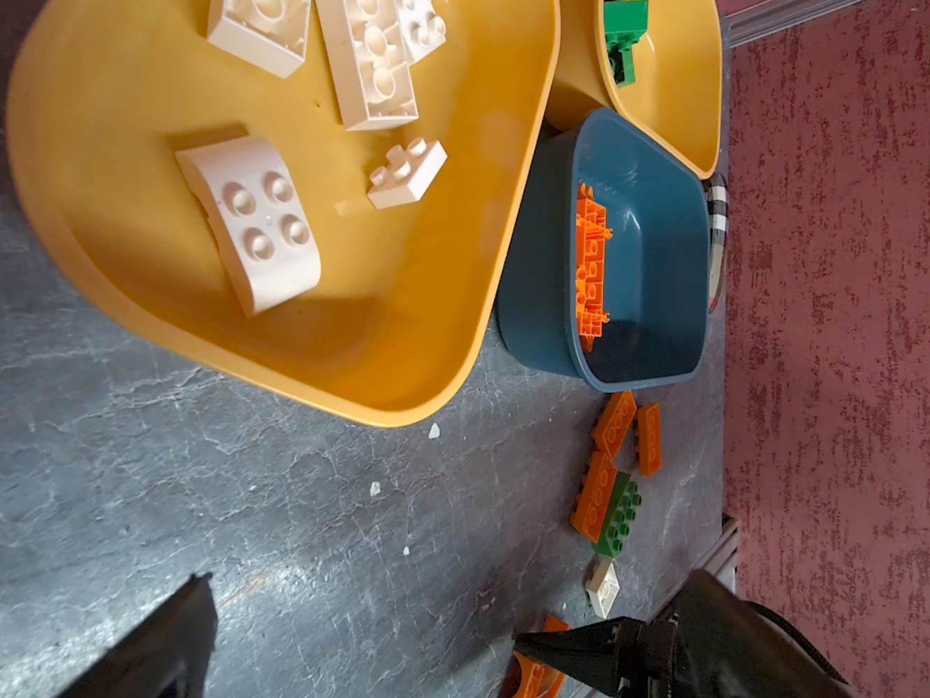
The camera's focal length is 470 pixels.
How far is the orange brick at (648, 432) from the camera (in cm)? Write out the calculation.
Physical size ~ 6.7 cm
Edge pixels: (648, 405), (650, 475)
Size in pixels = sqrt((650 - 648)**2 + (475 - 405)**2) = 70 px
Depth = focal length * physical size / size in pixels = 470 * 6.7 / 70 = 45.0 cm
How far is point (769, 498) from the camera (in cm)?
73.3
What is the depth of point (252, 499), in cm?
20.3
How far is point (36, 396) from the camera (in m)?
0.152
